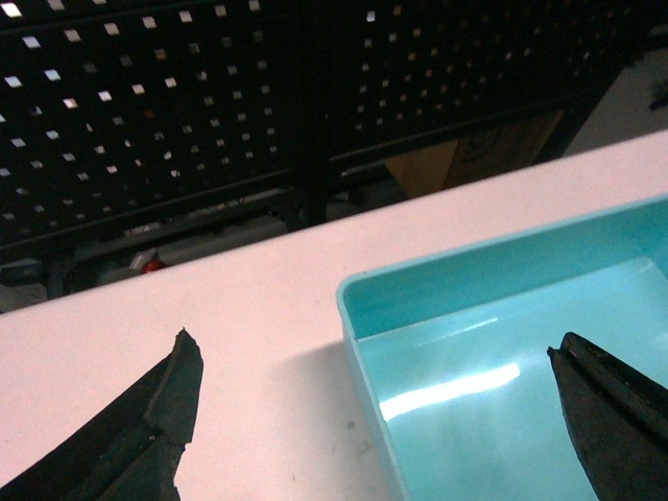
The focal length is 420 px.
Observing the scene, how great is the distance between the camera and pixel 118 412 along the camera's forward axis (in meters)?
0.073

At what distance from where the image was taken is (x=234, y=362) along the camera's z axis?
1.067ft

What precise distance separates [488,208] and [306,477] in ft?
0.938

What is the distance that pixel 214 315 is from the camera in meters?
0.344

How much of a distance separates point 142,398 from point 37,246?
66.2cm

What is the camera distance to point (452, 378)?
0.321 metres

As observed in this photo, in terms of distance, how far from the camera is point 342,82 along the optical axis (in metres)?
0.589

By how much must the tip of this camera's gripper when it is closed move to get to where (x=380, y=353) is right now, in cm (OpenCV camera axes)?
(1.8, 4.8, 22.5)

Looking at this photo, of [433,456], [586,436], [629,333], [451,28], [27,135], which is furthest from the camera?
[451,28]

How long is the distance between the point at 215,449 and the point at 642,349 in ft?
1.124

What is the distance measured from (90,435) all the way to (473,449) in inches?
11.15

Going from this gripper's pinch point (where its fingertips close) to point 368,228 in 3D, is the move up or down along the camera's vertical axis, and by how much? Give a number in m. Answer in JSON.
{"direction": "up", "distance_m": 0.054}

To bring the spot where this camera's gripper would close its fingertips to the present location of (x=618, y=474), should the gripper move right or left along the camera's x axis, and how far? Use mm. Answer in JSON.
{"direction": "right", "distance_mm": 44}

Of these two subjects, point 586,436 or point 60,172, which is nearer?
point 586,436

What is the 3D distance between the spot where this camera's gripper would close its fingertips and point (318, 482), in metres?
0.225

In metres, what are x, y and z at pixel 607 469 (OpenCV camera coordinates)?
(0.052, 0.041, 0.083)

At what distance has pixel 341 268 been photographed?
369 millimetres

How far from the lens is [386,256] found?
0.376m

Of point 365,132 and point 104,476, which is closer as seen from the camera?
point 104,476

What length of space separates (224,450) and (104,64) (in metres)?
0.411

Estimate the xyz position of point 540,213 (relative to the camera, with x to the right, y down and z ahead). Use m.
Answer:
(0.188, -0.047, 0.410)

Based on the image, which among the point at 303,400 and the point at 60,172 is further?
the point at 60,172

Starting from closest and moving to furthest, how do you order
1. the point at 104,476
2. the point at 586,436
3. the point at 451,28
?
1. the point at 104,476
2. the point at 586,436
3. the point at 451,28

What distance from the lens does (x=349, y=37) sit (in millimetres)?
533

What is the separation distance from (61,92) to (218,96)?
16.8 centimetres

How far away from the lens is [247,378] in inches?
12.56

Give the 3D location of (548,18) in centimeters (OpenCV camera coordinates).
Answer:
(30.7, -36.9, 63.8)
